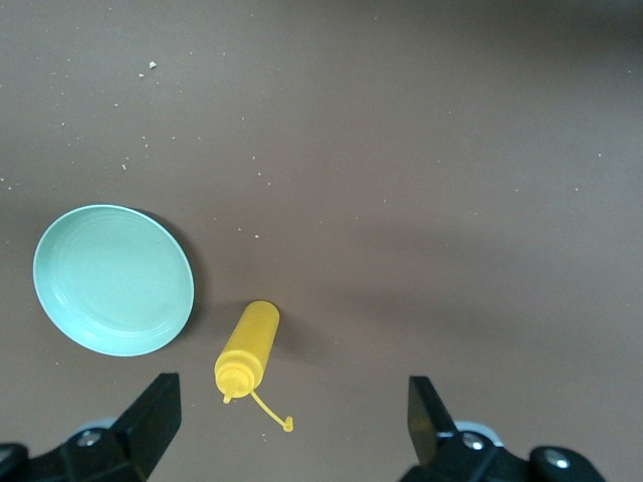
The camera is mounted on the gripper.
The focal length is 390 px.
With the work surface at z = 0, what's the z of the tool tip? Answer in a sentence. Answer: The tool tip's height over the work surface is 0.320 metres.
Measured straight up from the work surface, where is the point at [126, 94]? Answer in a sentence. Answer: Measured up from the work surface, the point at [126, 94] is at 0.000 metres.
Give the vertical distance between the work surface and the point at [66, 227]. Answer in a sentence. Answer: Relative to the work surface, the height of the point at [66, 227] is 0.018 metres.
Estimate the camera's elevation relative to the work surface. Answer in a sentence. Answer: The camera is 0.463 metres above the work surface.
